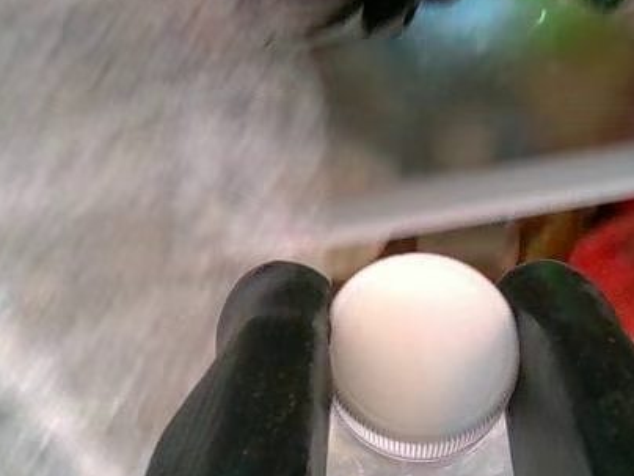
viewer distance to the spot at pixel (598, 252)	45.0 cm.
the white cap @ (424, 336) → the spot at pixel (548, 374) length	1.9 cm.
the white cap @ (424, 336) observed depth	8.7 cm.
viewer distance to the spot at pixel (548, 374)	7.4 cm.
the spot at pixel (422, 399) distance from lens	8.4 cm.
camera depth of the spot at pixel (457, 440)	8.2 cm.
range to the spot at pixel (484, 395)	8.2 cm.
